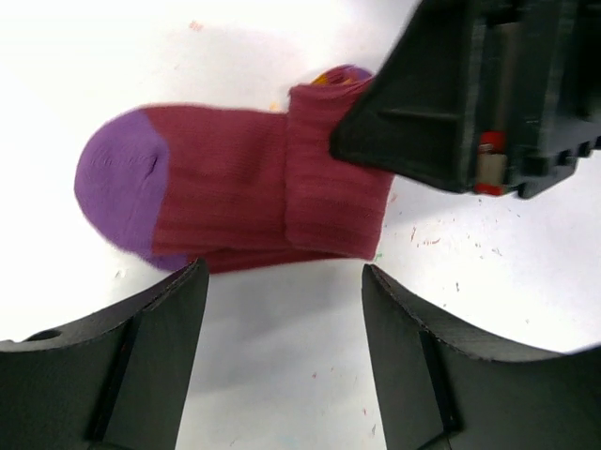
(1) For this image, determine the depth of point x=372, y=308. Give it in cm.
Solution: Roughly 12.9cm
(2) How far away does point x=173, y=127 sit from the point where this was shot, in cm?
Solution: Roughly 17.4cm
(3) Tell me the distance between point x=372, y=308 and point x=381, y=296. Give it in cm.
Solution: Roughly 1.5cm
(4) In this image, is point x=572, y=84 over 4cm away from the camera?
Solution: Yes
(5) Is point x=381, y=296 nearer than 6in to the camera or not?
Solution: Yes
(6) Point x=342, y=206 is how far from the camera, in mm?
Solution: Roughly 178mm
